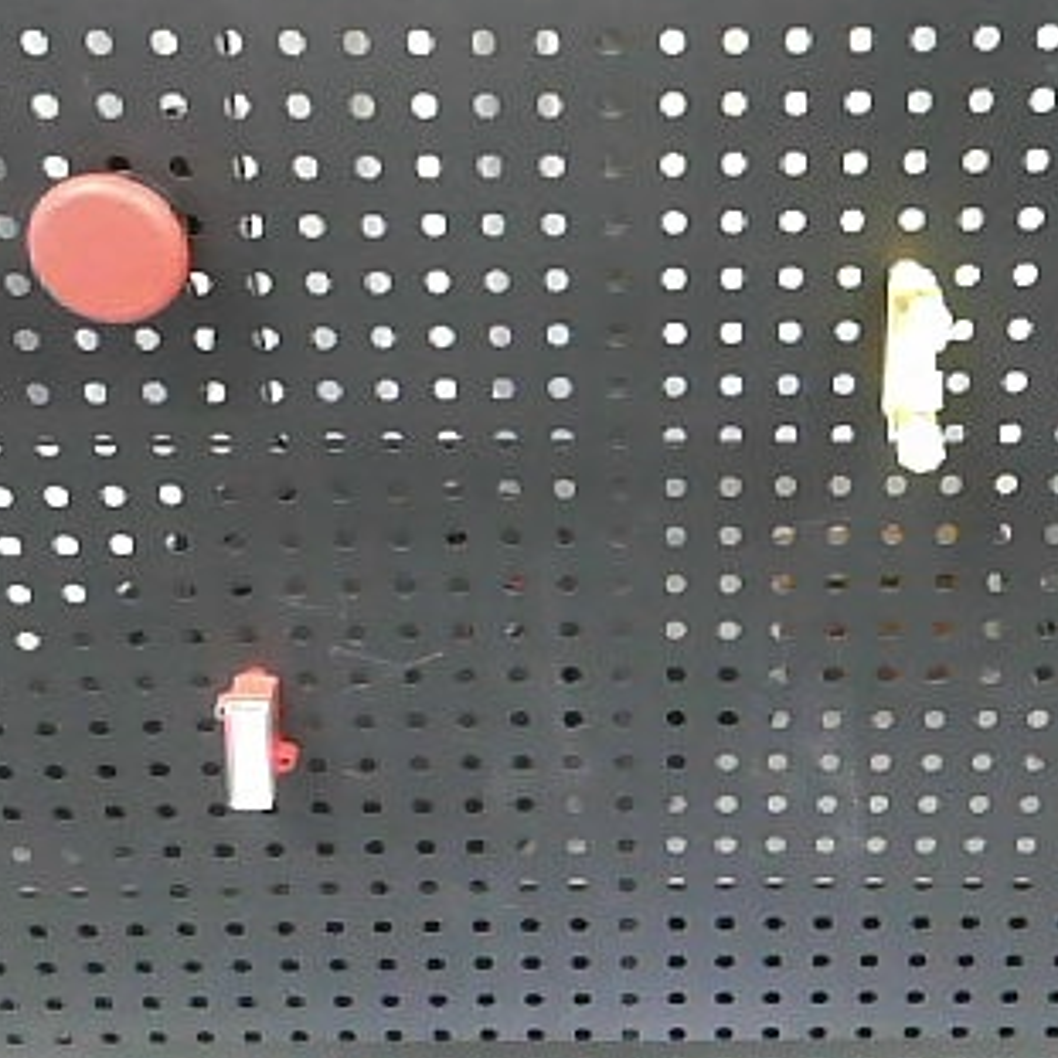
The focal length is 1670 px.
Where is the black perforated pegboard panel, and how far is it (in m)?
(375, 416), 0.464 m
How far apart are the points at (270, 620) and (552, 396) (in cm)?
11.1
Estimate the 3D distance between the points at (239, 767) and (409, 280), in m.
0.16
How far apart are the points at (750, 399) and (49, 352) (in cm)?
19.2
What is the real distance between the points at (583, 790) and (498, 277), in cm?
16.8
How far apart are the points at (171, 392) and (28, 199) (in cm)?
6.2
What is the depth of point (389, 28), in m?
0.42
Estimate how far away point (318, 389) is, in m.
0.46
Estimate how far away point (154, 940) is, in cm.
55.0
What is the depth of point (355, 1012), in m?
0.56
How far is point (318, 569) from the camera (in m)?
0.48
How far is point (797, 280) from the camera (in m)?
0.45
